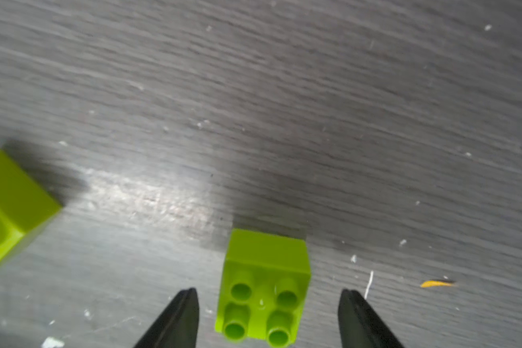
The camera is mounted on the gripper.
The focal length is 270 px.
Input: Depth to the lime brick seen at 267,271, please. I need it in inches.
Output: 4 inches
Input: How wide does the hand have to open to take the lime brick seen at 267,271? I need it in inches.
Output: 1 inch
